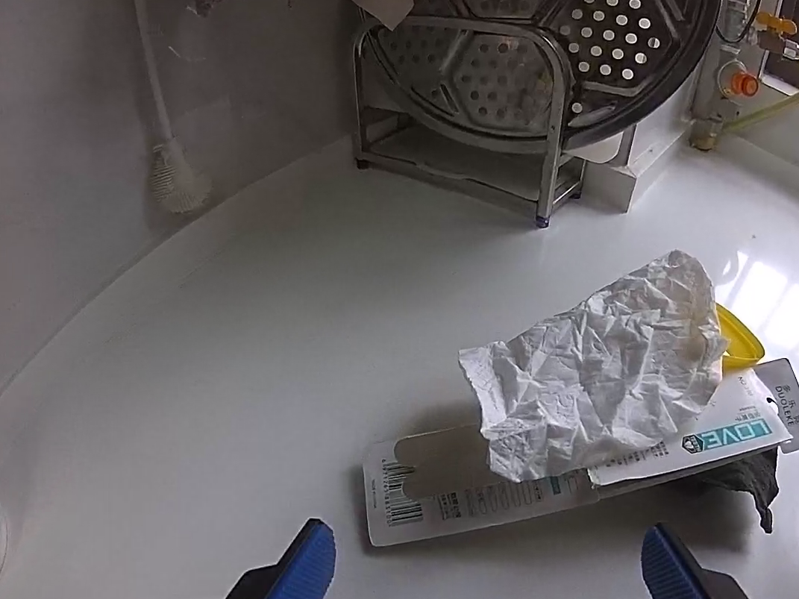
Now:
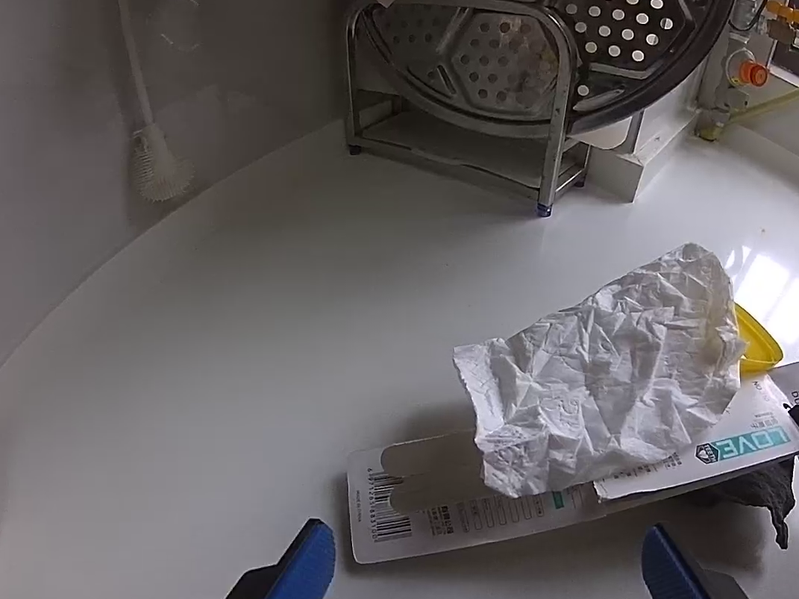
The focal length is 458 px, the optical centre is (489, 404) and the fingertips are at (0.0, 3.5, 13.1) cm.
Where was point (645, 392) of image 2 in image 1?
[634, 386]
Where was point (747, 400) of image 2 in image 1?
[732, 395]
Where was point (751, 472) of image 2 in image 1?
[735, 461]
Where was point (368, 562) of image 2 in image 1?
[383, 545]
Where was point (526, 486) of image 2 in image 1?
[527, 471]
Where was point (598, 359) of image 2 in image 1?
[591, 358]
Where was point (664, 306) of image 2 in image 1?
[651, 308]
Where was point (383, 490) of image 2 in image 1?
[396, 479]
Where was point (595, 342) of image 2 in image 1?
[588, 343]
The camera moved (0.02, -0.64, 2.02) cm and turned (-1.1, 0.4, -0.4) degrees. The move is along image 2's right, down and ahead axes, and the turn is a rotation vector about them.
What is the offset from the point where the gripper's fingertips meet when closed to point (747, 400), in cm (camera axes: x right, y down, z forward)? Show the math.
Match in image 1: (732, 395)
Lens distortion: too large to triangulate
Estimated depth ~ 18.8 cm
Right of the camera ~ 12.0 cm
Down from the camera ~ -0.2 cm
Offset = (right, down, depth) - fingertips = (12.0, -0.2, 18.8) - (0.0, 3.5, 13.1) = (12.0, -3.7, 5.7) cm
If I closed now, would that point be between the fingertips? no
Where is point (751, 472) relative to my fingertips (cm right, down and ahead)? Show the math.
Match in image 1: (735, 461)
Lens distortion: too large to triangulate
Estimated depth ~ 17.4 cm
Right of the camera ~ 11.4 cm
Down from the camera ~ 3.0 cm
Offset = (right, down, depth) - fingertips = (11.4, 3.0, 17.4) - (0.0, 3.5, 13.1) = (11.4, -0.5, 4.3) cm
If I closed now, would that point be between the fingertips? no
